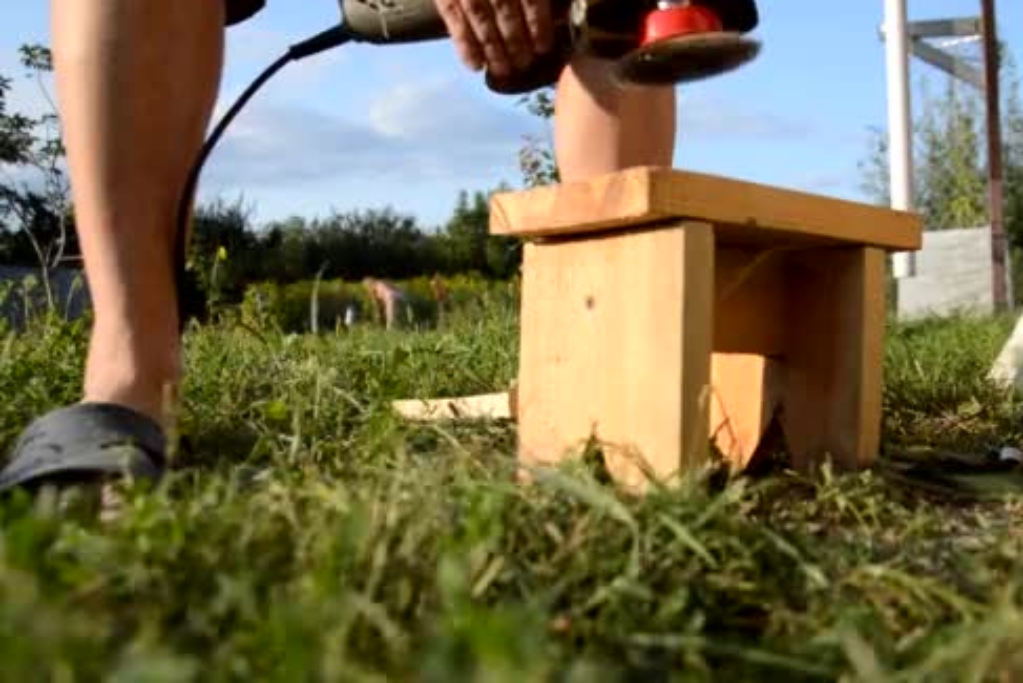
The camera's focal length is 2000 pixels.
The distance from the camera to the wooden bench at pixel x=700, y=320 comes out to 1.60m.
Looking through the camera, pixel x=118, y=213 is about 1.74m away.
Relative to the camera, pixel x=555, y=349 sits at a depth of 1.72m.
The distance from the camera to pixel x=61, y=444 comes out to 1.56m.
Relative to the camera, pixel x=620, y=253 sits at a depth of 1.66m.
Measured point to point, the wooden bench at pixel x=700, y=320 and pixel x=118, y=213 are 0.53m apart.
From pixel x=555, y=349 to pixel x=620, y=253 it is 0.12m.
